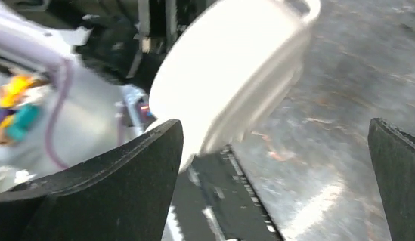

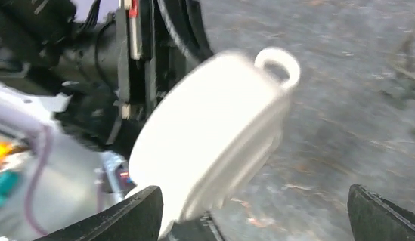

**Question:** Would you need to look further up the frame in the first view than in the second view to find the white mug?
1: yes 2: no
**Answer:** 1

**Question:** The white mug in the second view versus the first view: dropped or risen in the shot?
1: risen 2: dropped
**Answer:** 2

